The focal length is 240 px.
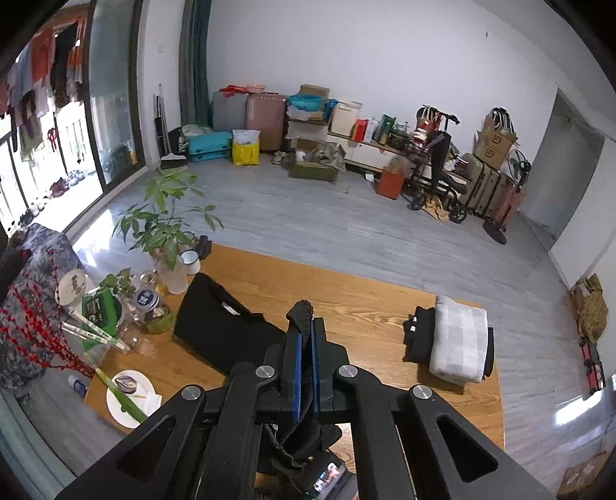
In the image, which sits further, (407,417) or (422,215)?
(422,215)

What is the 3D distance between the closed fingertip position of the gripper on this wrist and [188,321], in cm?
53.7

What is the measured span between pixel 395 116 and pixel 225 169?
1900 mm

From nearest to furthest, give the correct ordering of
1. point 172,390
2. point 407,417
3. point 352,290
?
point 407,417
point 172,390
point 352,290

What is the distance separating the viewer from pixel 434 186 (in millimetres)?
1962

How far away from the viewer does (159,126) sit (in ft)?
6.506

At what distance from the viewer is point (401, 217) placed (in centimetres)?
195.5

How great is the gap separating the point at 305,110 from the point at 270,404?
238.1 centimetres

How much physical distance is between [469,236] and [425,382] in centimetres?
203.0

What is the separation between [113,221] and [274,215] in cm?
136.6

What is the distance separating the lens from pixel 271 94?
2.109 meters

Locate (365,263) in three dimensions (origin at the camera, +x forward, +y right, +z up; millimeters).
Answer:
(1502, 385, -10)

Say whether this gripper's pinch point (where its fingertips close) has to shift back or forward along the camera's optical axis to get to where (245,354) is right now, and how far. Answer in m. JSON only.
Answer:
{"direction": "forward", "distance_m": 0.405}

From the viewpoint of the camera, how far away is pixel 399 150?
212.2 centimetres

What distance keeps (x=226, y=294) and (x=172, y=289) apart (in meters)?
0.195

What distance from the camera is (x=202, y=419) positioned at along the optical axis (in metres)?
0.060

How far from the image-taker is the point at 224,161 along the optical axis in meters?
2.308

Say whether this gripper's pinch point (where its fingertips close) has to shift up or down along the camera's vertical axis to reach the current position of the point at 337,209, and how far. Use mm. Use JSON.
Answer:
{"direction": "up", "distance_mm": 453}

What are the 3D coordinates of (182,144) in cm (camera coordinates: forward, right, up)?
(225.4, -142.7, 136.3)

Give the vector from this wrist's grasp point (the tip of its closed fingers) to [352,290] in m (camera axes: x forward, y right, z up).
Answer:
(0.647, 0.157, -0.060)

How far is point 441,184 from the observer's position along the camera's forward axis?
6.681 ft

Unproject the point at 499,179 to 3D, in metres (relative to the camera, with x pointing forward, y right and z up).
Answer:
(1.948, 2.262, 0.958)

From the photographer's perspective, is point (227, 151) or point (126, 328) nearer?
point (126, 328)

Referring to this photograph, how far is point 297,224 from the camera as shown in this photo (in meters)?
1.674

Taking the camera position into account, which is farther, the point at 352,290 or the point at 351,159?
the point at 351,159

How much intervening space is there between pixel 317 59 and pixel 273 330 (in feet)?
8.712

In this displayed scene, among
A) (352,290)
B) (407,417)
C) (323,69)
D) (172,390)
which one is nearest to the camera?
(407,417)
